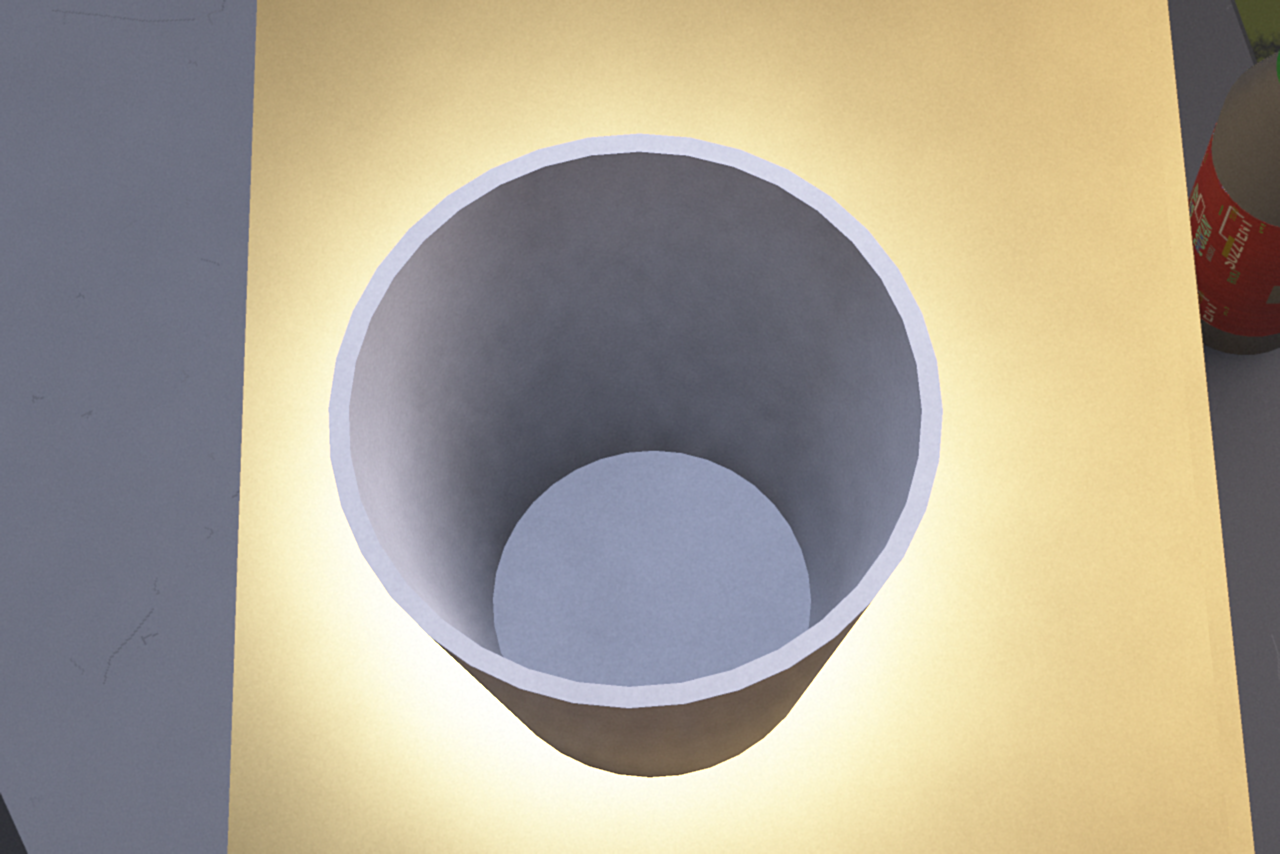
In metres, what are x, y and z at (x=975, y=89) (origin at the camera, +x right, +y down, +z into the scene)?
(0.064, -0.064, 0.513)

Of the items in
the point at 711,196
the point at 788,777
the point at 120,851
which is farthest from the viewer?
the point at 120,851

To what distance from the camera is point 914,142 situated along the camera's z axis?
509 millimetres

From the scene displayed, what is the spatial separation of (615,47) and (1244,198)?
11.13 inches

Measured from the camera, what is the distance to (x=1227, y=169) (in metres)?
0.742

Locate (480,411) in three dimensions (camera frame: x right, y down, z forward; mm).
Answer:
(-26, -3, 444)

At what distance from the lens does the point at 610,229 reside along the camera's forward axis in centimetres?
42.1

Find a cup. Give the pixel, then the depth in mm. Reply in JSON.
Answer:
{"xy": [637, 440], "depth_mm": 481}

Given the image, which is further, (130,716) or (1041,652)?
(130,716)

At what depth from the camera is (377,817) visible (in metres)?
0.466

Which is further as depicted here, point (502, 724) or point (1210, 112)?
point (1210, 112)

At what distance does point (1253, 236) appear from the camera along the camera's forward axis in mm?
757

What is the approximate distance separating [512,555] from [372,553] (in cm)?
9.8

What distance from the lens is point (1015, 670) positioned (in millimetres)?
472

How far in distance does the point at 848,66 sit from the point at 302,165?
0.106 meters

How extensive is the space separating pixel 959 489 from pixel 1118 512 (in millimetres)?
28

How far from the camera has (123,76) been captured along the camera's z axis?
87.5cm

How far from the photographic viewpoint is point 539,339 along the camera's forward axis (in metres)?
0.442
